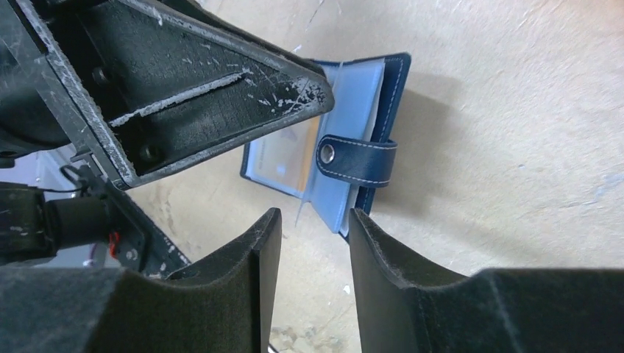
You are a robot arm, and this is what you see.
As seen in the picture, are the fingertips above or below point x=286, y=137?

below

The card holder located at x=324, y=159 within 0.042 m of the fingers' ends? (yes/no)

yes

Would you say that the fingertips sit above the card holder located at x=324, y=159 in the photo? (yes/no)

no

